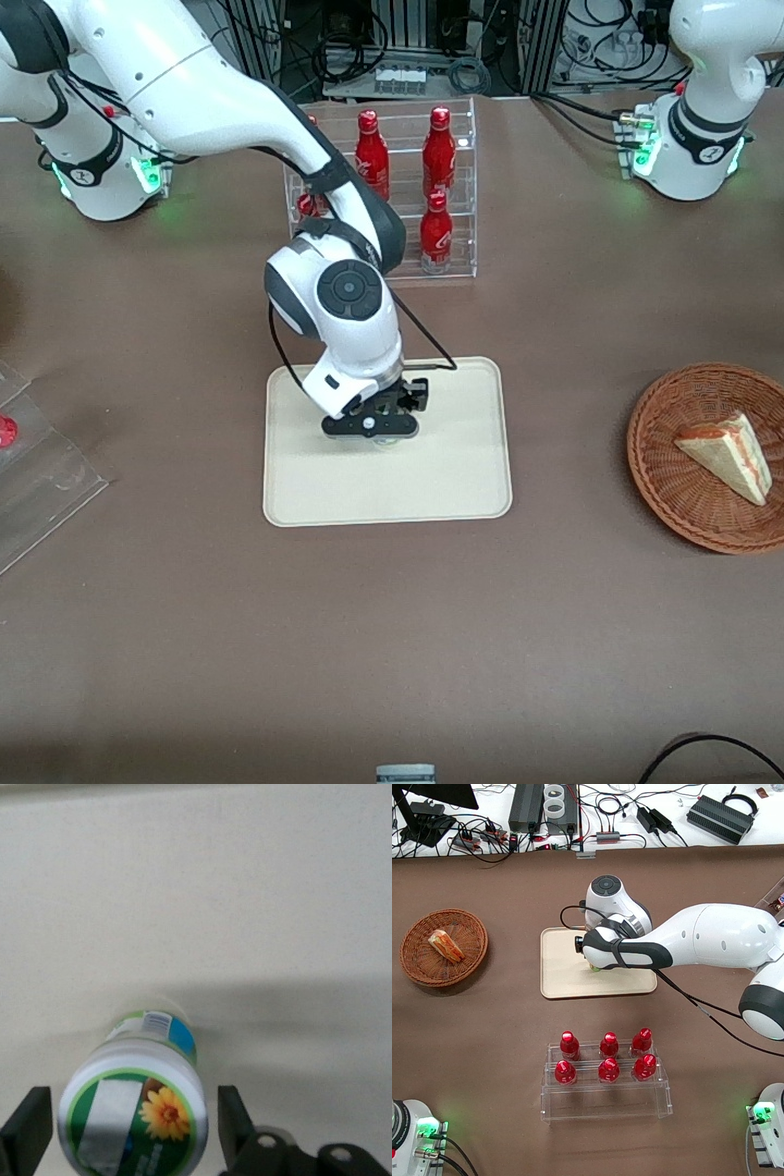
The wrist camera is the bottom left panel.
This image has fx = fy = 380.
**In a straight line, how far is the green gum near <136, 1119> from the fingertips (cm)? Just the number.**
2

